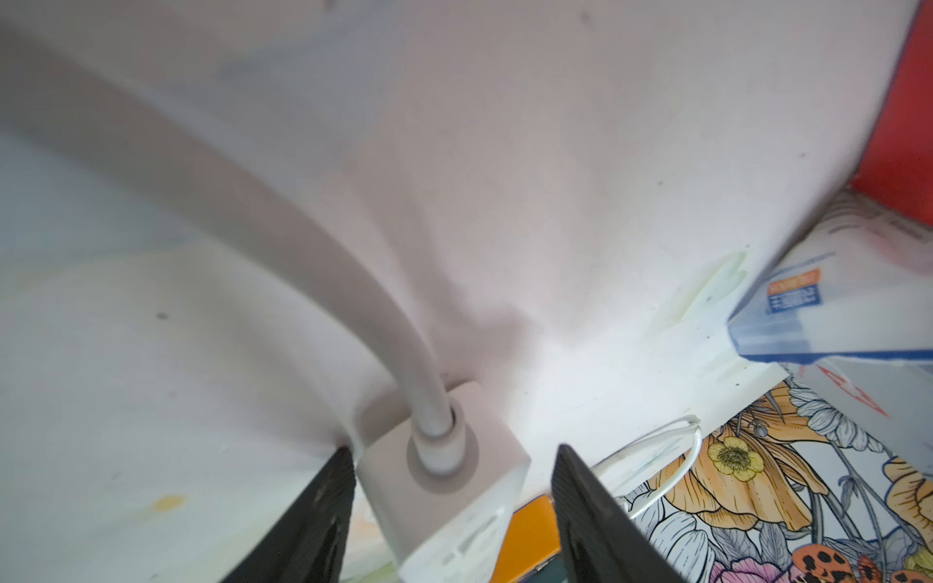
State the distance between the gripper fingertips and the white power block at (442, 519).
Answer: 0.9 in.
